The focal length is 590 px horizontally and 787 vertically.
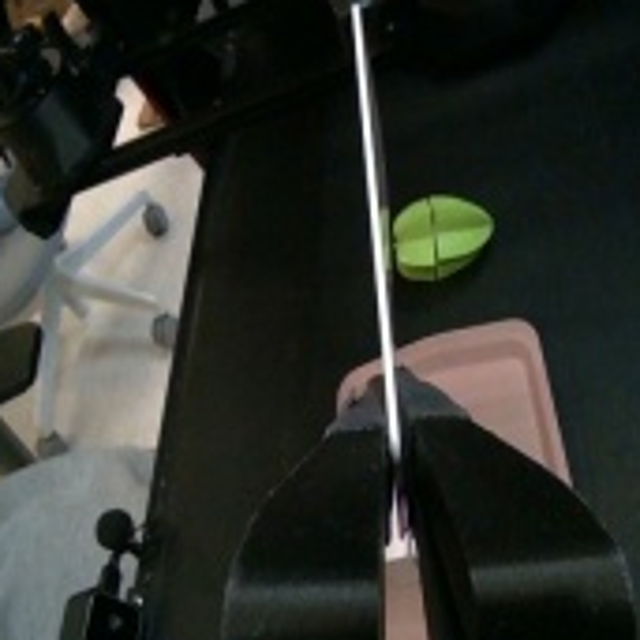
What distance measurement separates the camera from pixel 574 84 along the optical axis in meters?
0.48

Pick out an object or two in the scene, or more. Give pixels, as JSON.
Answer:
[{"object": "thin blade", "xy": [376, 196]}]

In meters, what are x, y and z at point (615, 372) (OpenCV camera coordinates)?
(0.185, 0.025, 0.353)

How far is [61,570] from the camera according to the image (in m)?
0.56

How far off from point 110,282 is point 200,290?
80.2cm

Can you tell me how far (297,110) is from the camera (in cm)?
61.8

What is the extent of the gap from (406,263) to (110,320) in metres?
1.07

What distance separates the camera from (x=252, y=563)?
0.08 meters

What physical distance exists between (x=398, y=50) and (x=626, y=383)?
348 millimetres

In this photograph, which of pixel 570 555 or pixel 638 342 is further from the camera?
pixel 638 342

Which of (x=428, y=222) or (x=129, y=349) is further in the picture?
(x=129, y=349)

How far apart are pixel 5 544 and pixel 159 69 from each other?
1.376 ft

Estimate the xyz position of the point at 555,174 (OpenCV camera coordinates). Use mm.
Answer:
(183, -85, 445)

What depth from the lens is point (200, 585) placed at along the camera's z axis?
40.5cm

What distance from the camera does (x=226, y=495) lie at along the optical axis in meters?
0.43

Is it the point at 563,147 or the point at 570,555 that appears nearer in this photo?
the point at 570,555

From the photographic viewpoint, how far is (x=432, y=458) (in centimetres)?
10.1

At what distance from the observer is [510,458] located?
9.8 cm
